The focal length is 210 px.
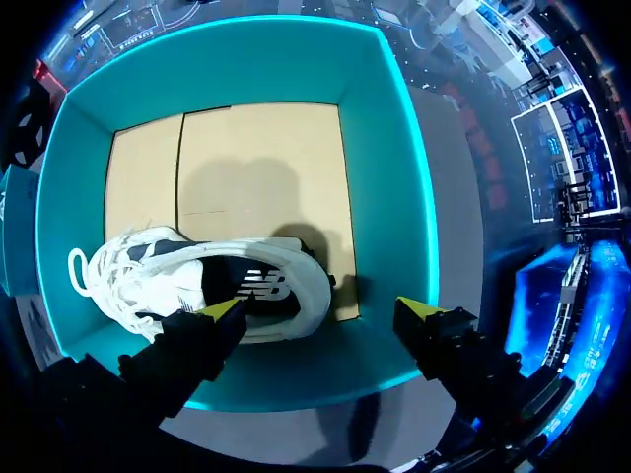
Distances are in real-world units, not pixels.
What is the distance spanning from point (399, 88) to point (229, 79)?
6.95 inches

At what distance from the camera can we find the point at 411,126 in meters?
0.122

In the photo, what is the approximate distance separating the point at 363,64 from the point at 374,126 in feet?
0.246

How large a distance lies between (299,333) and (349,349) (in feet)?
0.216

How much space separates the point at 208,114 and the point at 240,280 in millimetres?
213

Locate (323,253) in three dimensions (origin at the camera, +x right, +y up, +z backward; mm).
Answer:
(4, -30, -243)

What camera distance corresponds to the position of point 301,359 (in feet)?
0.519

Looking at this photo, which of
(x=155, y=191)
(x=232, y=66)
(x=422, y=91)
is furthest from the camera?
(x=422, y=91)

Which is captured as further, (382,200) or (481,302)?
(481,302)

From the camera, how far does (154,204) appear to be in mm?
200

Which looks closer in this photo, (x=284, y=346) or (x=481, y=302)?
(x=284, y=346)

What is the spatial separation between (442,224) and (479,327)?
0.260 meters

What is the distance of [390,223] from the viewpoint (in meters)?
0.163

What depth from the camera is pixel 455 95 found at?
332mm

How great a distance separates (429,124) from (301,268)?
0.334 meters

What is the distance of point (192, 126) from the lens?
21.3 centimetres

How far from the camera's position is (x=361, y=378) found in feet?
0.392

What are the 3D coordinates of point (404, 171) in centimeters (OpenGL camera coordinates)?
(6.0, 4.0, -13.7)

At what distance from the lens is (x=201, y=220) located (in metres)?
0.214

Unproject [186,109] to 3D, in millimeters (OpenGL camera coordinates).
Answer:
(-176, 155, -202)

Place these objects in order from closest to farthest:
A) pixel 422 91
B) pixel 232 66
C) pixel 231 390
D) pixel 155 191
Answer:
pixel 231 390 < pixel 232 66 < pixel 155 191 < pixel 422 91

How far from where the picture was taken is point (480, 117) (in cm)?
34.9

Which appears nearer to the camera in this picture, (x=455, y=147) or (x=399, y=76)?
(x=399, y=76)
